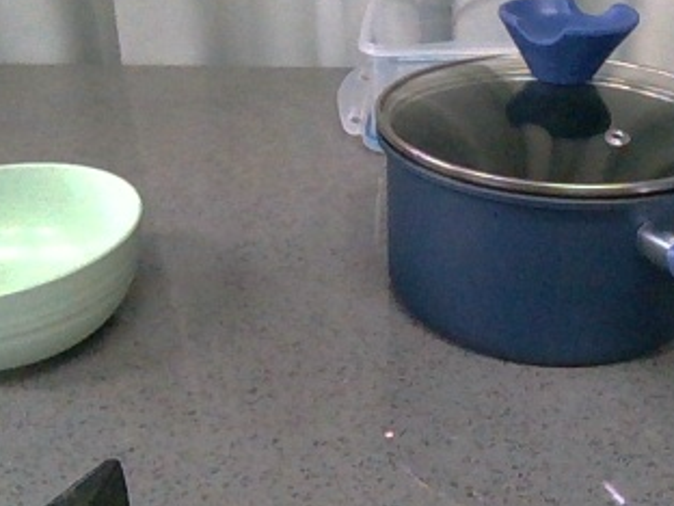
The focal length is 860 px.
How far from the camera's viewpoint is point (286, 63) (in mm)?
821

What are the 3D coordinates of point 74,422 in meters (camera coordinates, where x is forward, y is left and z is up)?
(0.359, 0.108, -0.070)

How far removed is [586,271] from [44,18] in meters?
0.633

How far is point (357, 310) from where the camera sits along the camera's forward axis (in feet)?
1.401

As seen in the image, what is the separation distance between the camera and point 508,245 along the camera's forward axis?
352 mm

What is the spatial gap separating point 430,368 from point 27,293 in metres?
0.172

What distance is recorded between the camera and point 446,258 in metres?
0.376

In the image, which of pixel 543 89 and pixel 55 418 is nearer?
pixel 55 418

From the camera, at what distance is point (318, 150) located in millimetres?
615

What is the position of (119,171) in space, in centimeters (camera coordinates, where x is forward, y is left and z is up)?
(59.4, 14.5, 5.4)

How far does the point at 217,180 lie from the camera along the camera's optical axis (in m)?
0.575

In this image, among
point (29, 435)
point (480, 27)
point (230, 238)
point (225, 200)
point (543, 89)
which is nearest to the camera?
point (29, 435)

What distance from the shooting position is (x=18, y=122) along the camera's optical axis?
0.685 m

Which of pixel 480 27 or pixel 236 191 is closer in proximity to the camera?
pixel 236 191

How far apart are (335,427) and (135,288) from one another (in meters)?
0.156

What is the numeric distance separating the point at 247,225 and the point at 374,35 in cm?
30.8

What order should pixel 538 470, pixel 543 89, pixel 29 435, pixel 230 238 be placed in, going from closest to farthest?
pixel 538 470 → pixel 29 435 → pixel 543 89 → pixel 230 238

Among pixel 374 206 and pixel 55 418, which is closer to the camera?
pixel 55 418

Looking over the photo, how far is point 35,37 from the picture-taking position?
0.819 m

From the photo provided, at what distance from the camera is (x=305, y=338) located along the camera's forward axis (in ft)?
1.336

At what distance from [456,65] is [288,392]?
20.0 cm

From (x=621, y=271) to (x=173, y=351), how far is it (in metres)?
0.203

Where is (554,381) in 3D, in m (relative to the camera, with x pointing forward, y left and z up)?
(0.370, -0.095, -0.057)
